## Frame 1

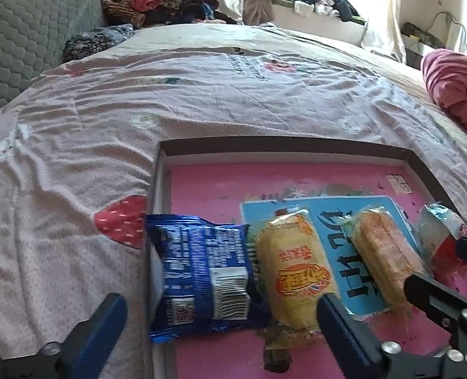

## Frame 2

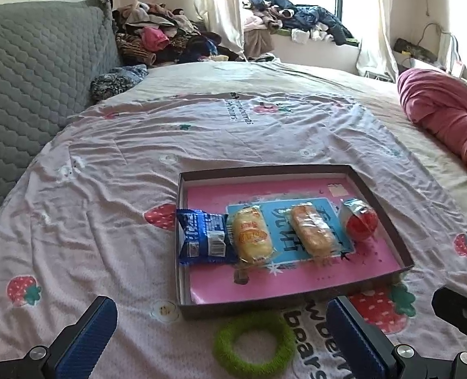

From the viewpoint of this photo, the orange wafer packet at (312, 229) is 307 millimetres away.
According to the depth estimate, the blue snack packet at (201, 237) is 292 millimetres from the camera.
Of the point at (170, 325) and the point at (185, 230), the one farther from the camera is the point at (185, 230).
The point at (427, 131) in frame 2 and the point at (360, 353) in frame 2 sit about 998 millimetres from each other.
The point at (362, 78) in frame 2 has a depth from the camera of 1324 millimetres.
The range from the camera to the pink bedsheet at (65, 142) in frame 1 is 261 millimetres.
